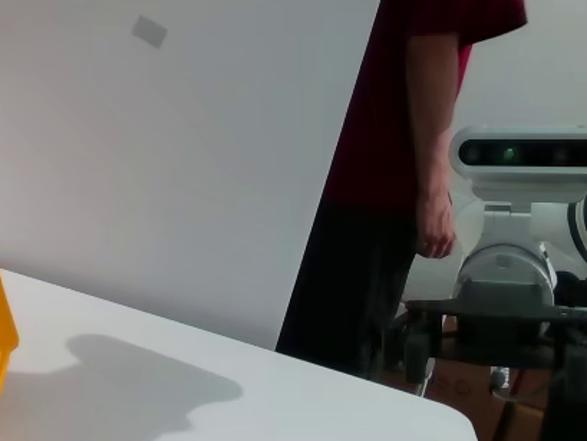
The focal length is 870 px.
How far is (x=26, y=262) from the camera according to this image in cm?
87.5

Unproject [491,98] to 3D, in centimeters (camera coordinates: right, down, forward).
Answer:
(46.8, -28.9, 210.5)

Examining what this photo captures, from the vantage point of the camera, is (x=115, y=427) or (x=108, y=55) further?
(x=108, y=55)

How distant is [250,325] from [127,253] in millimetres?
144

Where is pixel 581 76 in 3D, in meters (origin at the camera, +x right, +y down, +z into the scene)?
(0.672, -0.334, 2.089)

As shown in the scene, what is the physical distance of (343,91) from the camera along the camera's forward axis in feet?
2.771

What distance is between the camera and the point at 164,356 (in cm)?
75.0

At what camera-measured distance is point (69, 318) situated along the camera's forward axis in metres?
0.773

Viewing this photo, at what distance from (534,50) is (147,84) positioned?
144.7 centimetres

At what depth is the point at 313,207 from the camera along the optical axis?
863 millimetres

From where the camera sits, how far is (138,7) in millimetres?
831

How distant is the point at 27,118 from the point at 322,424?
411 millimetres

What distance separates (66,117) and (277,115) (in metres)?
0.205

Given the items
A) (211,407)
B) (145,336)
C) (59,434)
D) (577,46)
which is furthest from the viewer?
(577,46)

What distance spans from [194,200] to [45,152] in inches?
6.02

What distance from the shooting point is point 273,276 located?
876mm

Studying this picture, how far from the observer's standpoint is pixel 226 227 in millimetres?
867

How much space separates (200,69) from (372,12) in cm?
17.1

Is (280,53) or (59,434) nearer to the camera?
(59,434)

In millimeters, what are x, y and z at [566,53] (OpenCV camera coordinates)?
(632, -386, 2080)

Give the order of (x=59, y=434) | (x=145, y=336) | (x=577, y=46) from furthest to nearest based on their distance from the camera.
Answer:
(x=577, y=46)
(x=145, y=336)
(x=59, y=434)

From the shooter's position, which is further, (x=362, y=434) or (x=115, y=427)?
(x=362, y=434)

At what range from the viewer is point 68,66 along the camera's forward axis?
2.761 ft
